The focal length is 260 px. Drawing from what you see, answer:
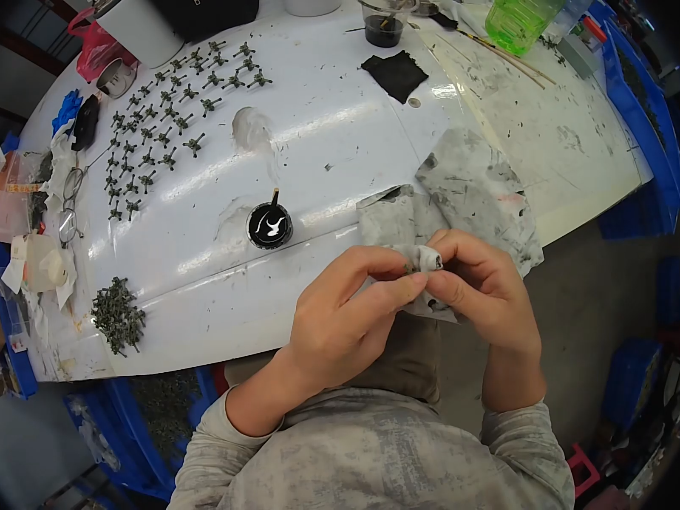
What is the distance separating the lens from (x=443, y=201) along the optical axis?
8.59 inches

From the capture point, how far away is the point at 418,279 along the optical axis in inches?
6.08

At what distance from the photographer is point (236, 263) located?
236mm

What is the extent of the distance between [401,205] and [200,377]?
0.529 m

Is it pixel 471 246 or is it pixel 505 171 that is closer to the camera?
pixel 471 246

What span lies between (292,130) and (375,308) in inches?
7.74

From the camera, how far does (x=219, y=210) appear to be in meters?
0.238

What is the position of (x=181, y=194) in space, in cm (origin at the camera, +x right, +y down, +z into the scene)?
(-17.1, -6.7, 24.0)

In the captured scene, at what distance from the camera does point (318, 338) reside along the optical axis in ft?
0.448

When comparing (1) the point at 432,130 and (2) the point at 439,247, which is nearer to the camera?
(2) the point at 439,247

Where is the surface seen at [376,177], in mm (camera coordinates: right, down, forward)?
(34, -72, 234)

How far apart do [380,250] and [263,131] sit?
182 millimetres

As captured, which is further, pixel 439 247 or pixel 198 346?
pixel 198 346

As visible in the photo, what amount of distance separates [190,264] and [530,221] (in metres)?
0.360

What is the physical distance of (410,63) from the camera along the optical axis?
235 mm

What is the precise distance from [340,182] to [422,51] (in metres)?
0.210

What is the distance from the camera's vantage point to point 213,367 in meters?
0.465

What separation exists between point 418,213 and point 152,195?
0.289 m

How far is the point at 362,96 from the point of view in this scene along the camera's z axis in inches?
9.33

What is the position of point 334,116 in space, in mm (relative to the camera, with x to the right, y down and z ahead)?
(-4, -138, 236)

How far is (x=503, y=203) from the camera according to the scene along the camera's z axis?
22.8 centimetres
